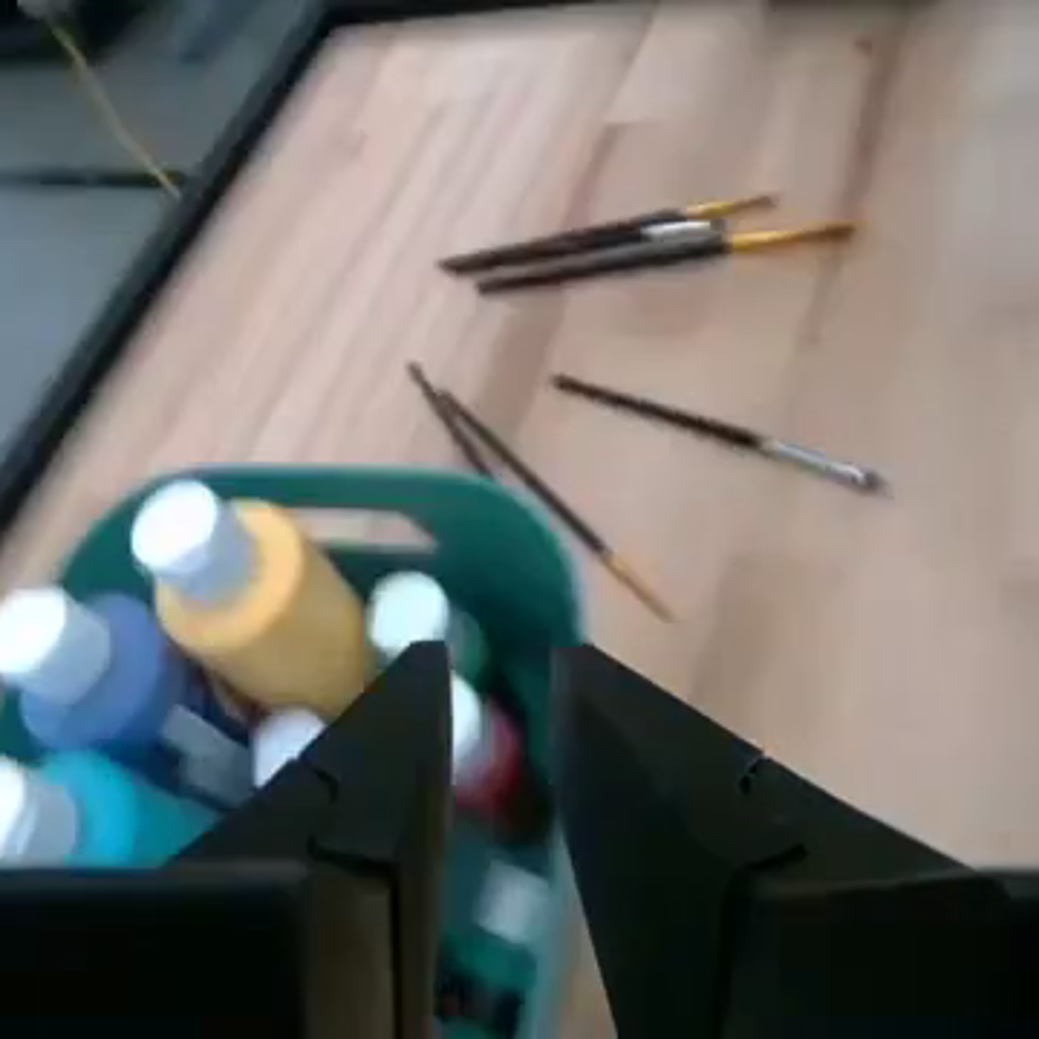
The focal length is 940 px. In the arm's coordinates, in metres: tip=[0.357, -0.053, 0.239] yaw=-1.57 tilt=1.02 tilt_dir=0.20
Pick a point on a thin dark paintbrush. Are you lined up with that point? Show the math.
Thin dark paintbrush: pixel (849, 474)
Spot straight below the gripper: (681, 1025)
Offset right in the picture: about 0.097 m
Offset up in the picture: about 0.188 m
Picture right, in the arm's axes = (cos(yaw), sin(yaw)) = (cos(-1.57), sin(-1.57)) = (0.001, -1.000)
Picture up, in the arm's axes = (-sin(yaw), cos(yaw)) = (1.000, 0.001)
Move = offset right * picture right + offset up * picture up = 0.097 * (0.001, -1.000) + 0.188 * (1.000, 0.001) = (0.188, -0.097) m
Target = tip + move = (0.357, -0.053) + (0.188, -0.097) = (0.545, -0.150) m
Distance to move = sqrt(0.188^2 + (-0.097)^2) = 0.212 m
Lined up (within 0.02 m)? 0.212 >= 0.02, so no
